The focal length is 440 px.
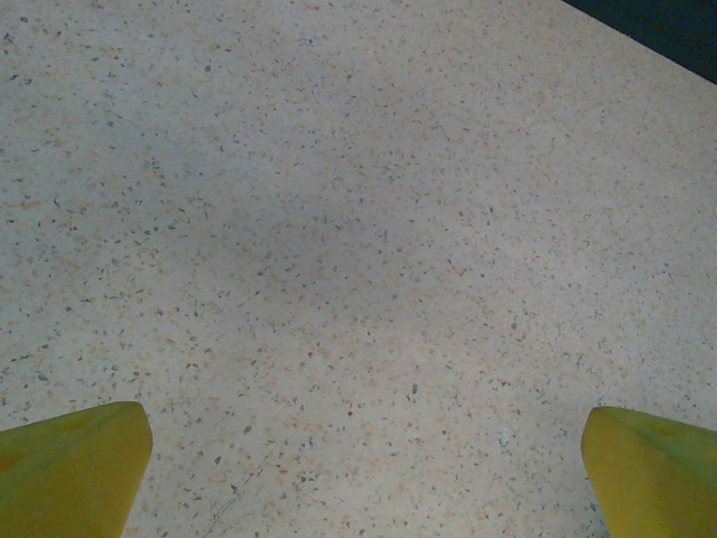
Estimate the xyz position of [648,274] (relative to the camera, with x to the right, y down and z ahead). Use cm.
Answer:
(23.3, 0.5, 34.7)

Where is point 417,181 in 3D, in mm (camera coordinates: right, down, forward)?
(40, -60, 300)

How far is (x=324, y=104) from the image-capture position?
294 millimetres

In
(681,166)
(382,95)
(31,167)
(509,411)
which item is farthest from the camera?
(681,166)

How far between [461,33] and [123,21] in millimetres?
255

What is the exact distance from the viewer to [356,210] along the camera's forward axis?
27.7cm

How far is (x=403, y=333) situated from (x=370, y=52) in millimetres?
210

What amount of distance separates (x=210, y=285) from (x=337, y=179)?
4.10 inches

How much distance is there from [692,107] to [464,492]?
18.04 inches

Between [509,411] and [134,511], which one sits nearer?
[134,511]

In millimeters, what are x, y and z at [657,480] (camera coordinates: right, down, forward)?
(52, 37, 75)

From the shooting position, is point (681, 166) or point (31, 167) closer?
point (31, 167)

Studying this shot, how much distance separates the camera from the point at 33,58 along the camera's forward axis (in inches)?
9.42

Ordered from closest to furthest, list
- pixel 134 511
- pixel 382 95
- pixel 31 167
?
pixel 134 511
pixel 31 167
pixel 382 95

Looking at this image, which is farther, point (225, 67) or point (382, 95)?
point (382, 95)

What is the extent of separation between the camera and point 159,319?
219 mm

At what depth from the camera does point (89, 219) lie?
223mm

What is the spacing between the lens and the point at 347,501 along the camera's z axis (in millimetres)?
221

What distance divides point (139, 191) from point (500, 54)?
311mm

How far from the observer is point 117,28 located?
26.2 cm

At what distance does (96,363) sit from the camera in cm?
20.4

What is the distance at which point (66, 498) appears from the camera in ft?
0.230

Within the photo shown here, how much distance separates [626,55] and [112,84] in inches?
18.39
